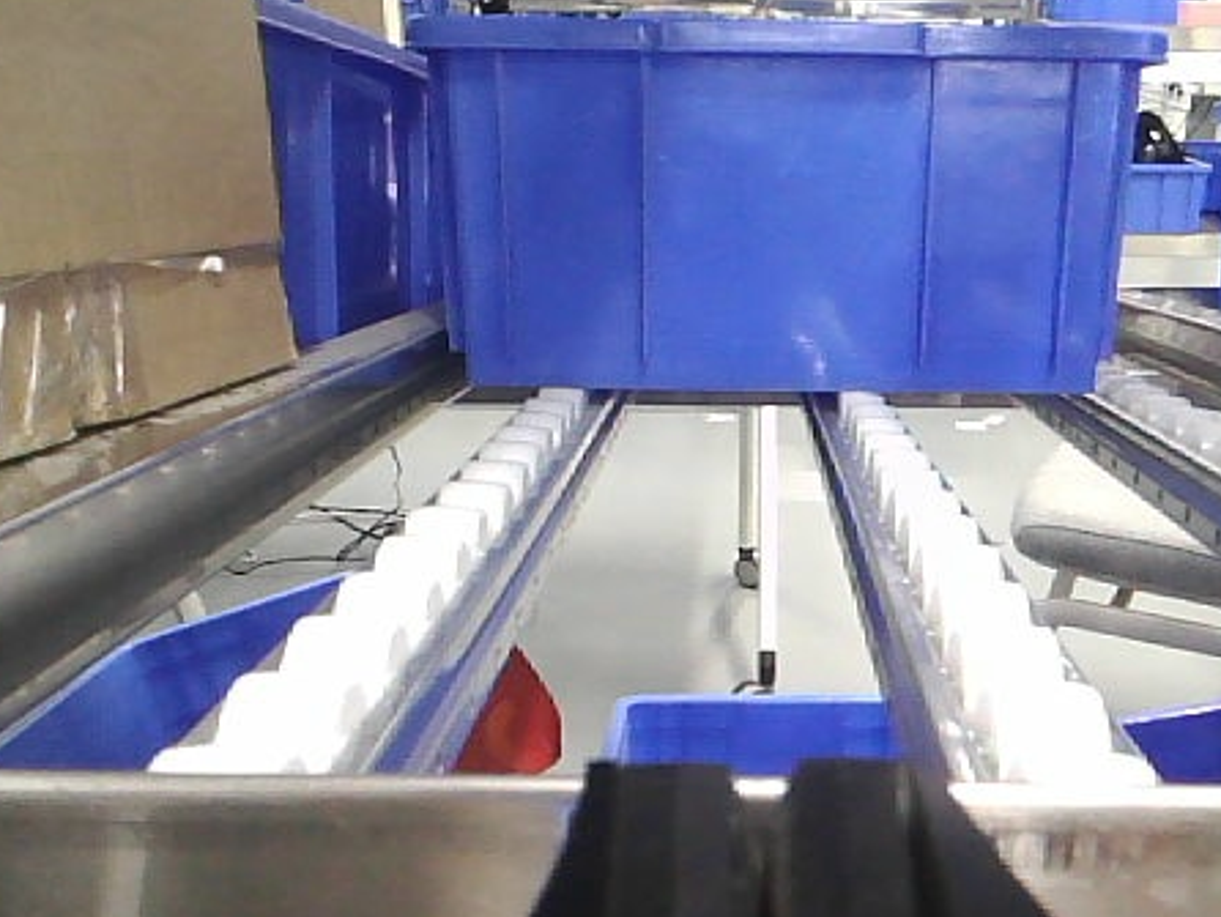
### In the real world, how long is the blue bin? [cm]
33.5 cm.

### Is the width of the blue bin above 30 cm?
No.

### What's the camera depth reading for the blue bin? [cm]
65.2 cm.

### closer to camera: the carton or the rail?
The carton.

### From the camera, how far is the white roller tracks? [cm]
38.3 cm.

